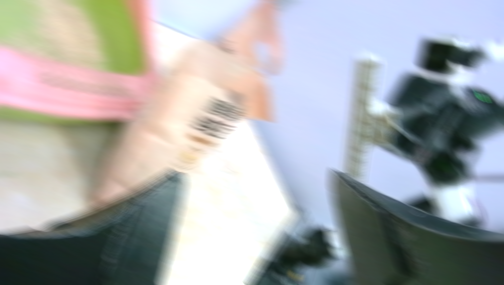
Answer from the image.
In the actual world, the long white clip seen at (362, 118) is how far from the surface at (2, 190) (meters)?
0.392 meters
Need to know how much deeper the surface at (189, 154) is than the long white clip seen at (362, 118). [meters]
0.101 meters
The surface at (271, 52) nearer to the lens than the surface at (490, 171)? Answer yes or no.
Yes
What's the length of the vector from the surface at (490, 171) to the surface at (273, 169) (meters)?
0.695 meters
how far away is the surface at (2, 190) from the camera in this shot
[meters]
0.282 meters
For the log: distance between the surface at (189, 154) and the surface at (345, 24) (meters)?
0.791 meters
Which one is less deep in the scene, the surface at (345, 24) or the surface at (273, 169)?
The surface at (345, 24)
